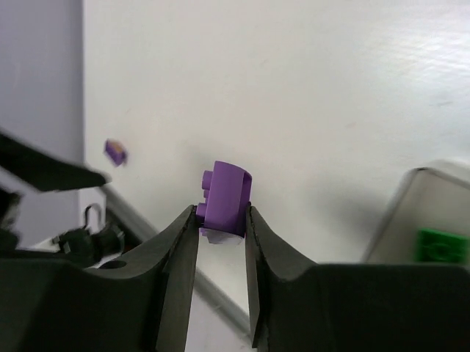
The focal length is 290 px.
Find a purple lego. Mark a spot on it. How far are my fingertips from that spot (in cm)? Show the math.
Where the fingertips would meet: at (222, 212), depth ≈ 14.9 cm
Purple lego: at (225, 185), depth ≈ 13.2 cm
Forward = object depth - fingertip depth = 13.2 - 14.9 = -1.7 cm
Right of the fingertips ≈ 0.2 cm
Down from the fingertips ≈ -1.4 cm
Straight-line distance = √(forward² + right² + down²) = √((-1.7)² + 0.2² + (-1.4)²) = 2.2 cm
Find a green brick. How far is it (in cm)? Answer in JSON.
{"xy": [438, 246], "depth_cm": 22.1}
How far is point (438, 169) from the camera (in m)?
0.232
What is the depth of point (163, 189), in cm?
52.3
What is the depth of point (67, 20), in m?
0.696
